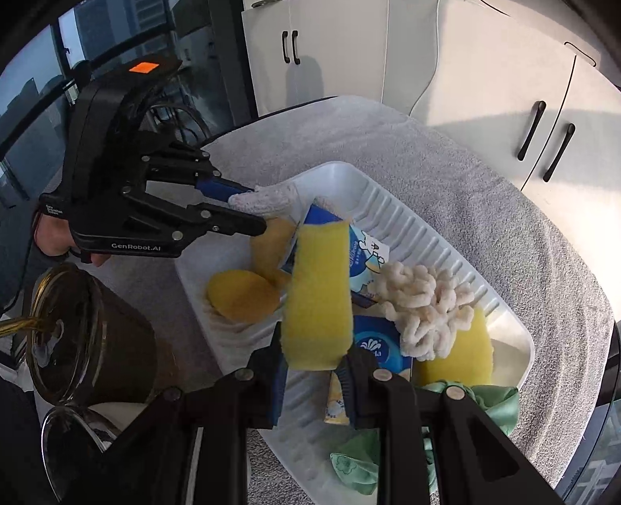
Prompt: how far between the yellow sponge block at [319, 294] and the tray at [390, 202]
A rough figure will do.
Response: Just about 15 cm.

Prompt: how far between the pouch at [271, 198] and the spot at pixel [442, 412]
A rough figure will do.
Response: Just about 18 cm.

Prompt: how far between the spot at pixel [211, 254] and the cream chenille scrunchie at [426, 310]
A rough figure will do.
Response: Just about 18 cm.

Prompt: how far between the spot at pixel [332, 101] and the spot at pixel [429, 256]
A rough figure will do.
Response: Just about 40 cm.

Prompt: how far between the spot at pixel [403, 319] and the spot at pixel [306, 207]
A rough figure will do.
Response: Just about 17 cm.

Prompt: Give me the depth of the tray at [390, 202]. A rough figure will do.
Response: Looks like 21 cm.

